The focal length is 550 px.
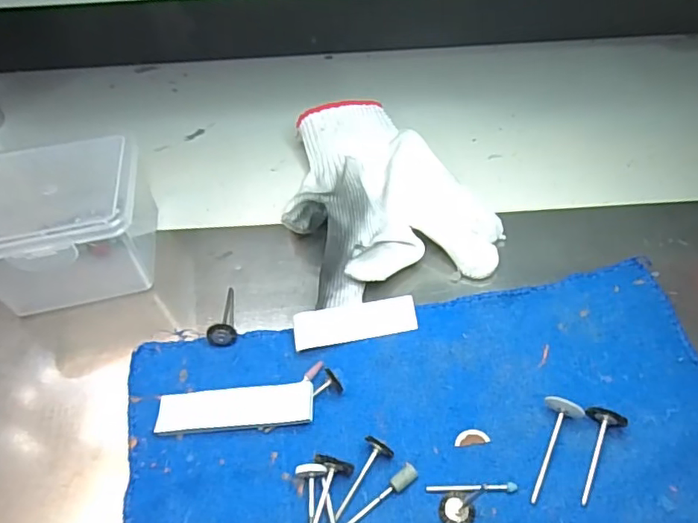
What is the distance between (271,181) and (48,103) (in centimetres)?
24.4

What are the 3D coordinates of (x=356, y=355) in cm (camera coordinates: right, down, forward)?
(0.4, 5.0, 29.2)

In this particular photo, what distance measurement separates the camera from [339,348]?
296 mm

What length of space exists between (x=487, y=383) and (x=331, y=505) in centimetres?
9.5

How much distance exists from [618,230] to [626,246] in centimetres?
1.3

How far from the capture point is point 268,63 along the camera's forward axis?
51.6 centimetres

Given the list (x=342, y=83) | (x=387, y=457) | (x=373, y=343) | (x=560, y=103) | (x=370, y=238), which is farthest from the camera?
(x=342, y=83)

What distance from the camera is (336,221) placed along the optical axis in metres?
0.337

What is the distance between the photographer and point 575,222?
1.119 ft

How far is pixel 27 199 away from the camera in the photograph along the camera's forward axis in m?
0.321

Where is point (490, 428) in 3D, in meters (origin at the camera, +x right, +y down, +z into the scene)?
(0.068, 0.080, 0.258)

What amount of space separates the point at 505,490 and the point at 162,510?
0.502 feet

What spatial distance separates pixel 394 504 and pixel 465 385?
68 millimetres

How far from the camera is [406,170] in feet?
1.183

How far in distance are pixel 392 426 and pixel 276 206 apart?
0.182 m

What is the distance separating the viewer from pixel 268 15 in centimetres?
49.8

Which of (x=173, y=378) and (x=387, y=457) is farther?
(x=173, y=378)

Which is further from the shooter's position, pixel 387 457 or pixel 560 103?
pixel 560 103

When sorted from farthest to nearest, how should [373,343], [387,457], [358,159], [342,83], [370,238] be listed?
[342,83] > [358,159] > [370,238] > [373,343] > [387,457]

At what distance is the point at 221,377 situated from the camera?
296 mm

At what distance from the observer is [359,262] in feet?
1.028

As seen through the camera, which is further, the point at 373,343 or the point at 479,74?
the point at 479,74

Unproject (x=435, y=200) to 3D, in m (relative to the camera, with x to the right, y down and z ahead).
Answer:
(0.056, -0.039, 0.348)
